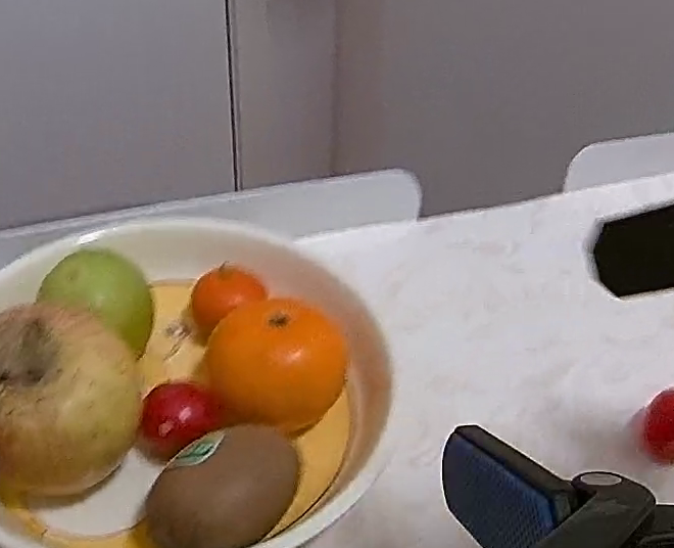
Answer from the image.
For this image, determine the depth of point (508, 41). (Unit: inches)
About 31.6 in.
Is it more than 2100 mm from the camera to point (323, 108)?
No.
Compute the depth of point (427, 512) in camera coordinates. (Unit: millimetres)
About 289 mm.
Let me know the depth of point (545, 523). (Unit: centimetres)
About 10.3 cm.
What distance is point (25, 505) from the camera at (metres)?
About 0.264 m.
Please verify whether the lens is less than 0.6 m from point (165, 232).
Yes.
